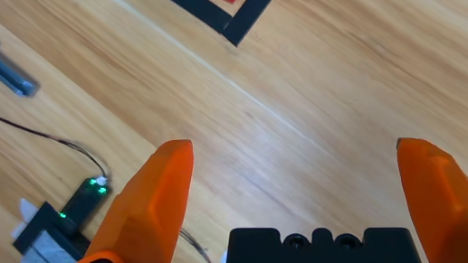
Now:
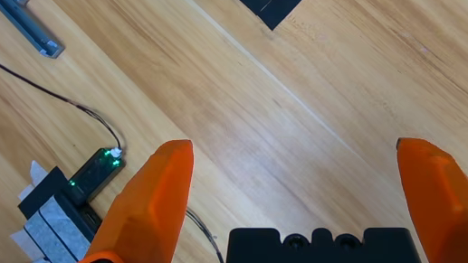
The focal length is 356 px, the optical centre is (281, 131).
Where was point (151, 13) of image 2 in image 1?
[119, 43]
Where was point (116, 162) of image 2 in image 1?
[102, 190]
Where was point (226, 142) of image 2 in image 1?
[206, 158]
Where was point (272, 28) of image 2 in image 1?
[236, 44]
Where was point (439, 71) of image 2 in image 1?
[397, 67]
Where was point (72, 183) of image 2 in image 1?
[63, 216]
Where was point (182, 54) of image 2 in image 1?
[153, 79]
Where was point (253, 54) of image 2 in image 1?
[220, 71]
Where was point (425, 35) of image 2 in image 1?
[380, 34]
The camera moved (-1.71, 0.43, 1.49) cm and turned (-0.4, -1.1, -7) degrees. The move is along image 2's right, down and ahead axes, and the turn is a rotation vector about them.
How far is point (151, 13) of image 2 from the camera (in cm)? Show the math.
Same point in image 1: (119, 43)
Lens distortion: small
With the camera's turn undone = (119, 43) rotated by (0.4, 1.1, 7) degrees = (139, 23)
Shift in x = 139 - 151 = -12 px
Pixels from centre = 139 - 281 = -142 px
Depth = (focal length · move right - pixels from centre · move ahead) / shift = (356 · (-1.71) - (-142) · 1.49) / (-12) = (-608.76 - (-211.58)) / (-12) = -397.18 / (-12) = 33.1 cm
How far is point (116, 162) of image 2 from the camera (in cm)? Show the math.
Same point in image 1: (102, 190)
Lens distortion: small
With the camera's turn undone = (102, 190) rotated by (0.4, 1.1, 7) degrees = (105, 165)
Shift in x = 105 - 116 = -11 px
Pixels from centre = 105 - 281 = -176 px
Depth = (focal length · move right - pixels from centre · move ahead) / shift = (356 · (-1.71) - (-176) · 1.49) / (-11) = (-608.76 - (-262.24)) / (-11) = -346.52 / (-11) = 31.5 cm
